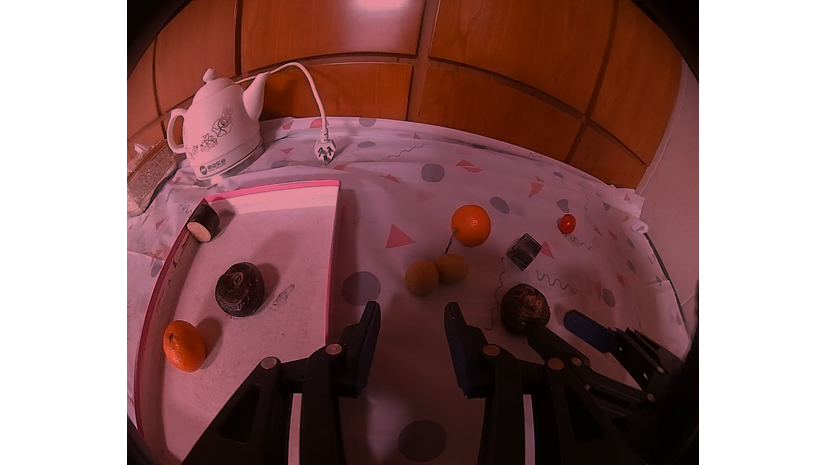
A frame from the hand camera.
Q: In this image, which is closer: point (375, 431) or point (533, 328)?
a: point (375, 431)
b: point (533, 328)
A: a
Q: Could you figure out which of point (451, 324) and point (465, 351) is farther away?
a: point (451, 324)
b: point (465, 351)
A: a
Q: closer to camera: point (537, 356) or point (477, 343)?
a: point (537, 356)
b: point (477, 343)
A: b
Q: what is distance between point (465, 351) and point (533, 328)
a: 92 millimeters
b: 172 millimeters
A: a
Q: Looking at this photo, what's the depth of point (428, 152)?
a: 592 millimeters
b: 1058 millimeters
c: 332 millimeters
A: c
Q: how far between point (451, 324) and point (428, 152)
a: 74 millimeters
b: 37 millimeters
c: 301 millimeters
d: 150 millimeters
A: c
